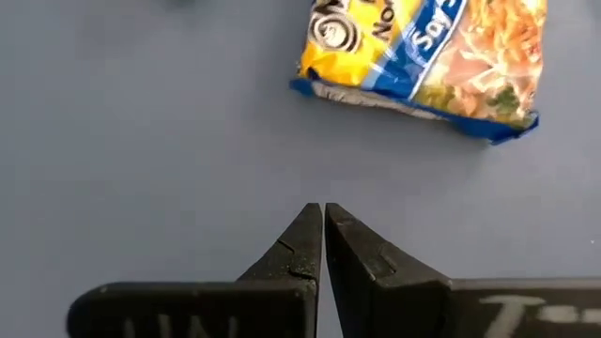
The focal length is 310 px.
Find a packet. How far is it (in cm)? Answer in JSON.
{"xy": [435, 59], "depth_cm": 11.9}
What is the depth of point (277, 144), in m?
0.138
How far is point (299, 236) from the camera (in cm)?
7.8
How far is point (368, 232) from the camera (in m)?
0.081
